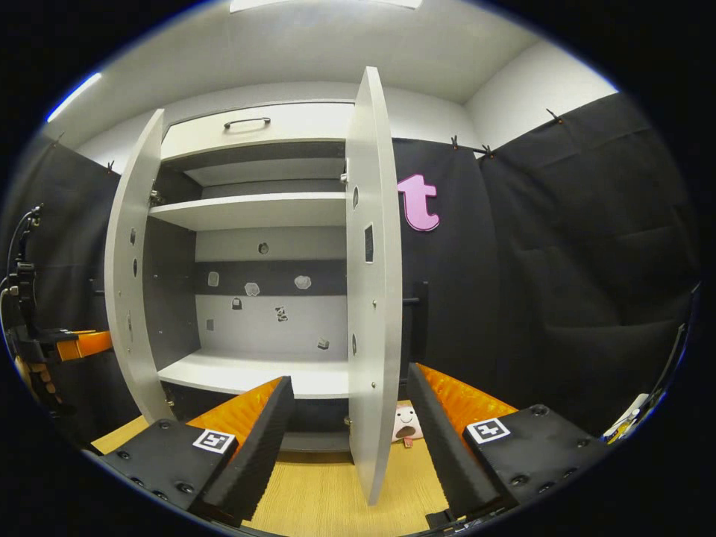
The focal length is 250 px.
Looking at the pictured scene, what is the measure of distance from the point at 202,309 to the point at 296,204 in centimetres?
53.1

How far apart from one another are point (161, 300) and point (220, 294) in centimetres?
22.7

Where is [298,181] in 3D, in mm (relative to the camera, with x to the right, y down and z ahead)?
(-194, -331, 734)

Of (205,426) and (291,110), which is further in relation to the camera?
(291,110)

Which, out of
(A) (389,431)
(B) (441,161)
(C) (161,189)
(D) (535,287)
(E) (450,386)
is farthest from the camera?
(B) (441,161)

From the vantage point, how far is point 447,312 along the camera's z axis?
0.973m

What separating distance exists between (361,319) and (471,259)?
0.874 meters

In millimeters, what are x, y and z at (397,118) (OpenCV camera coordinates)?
(286, -1138, 1297)

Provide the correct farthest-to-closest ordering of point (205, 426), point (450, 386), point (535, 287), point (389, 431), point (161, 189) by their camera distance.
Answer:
point (535, 287) → point (161, 189) → point (389, 431) → point (450, 386) → point (205, 426)

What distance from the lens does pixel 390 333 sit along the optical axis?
7.72 inches

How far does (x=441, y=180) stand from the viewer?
1.042 m

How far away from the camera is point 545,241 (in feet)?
2.587

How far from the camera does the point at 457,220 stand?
1017mm

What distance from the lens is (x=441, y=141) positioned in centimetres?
112.8

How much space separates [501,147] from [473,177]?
0.963 ft

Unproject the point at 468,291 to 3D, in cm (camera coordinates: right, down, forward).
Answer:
(49.2, 11.5, 98.3)

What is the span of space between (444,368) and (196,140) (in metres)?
1.296

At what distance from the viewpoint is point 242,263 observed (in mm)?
706

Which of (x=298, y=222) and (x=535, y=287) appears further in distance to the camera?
(x=535, y=287)

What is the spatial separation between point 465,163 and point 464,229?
16.99 inches

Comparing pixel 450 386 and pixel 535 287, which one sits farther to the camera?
pixel 535 287

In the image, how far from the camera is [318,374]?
0.549 metres

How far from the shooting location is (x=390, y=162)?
0.676 feet
